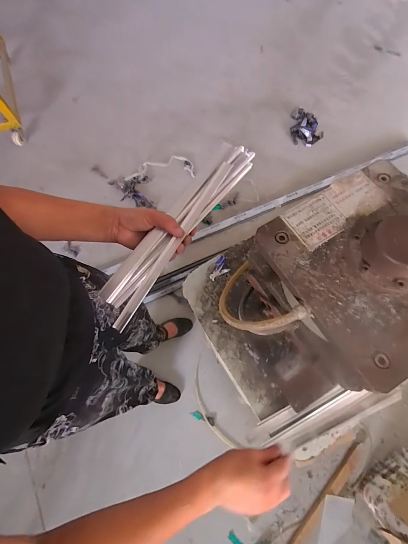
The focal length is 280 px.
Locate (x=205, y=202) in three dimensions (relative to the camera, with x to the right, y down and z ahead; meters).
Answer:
(0.003, -0.121, 0.480)

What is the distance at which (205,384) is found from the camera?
4.501ft

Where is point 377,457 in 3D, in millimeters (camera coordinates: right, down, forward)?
(751, 802, 1191)

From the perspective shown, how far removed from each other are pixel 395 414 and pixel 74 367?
1441mm

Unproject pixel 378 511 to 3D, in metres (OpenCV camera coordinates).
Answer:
(0.644, 0.885, 1.017)

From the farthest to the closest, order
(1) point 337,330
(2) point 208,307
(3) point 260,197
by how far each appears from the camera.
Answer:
(3) point 260,197 → (2) point 208,307 → (1) point 337,330

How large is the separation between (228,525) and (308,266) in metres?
1.320

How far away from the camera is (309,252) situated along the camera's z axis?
1.095 ft

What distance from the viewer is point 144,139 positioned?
208.4cm

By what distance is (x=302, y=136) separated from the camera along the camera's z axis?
1.856 meters

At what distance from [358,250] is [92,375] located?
48.1 centimetres

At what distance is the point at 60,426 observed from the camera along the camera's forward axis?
0.489 metres

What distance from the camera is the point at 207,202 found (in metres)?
0.480

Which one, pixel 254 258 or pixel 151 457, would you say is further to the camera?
pixel 151 457

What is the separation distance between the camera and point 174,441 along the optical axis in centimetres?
127.6

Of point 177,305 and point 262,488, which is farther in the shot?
point 177,305

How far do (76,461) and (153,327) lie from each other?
2.516 feet

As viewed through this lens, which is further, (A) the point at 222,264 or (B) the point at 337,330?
(A) the point at 222,264

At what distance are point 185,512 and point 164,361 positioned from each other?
1.075 m

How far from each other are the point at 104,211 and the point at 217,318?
30.1cm

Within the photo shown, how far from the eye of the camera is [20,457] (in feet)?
4.114

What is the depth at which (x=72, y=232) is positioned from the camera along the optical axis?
1.471 ft

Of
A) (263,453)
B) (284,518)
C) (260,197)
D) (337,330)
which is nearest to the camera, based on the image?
(337,330)
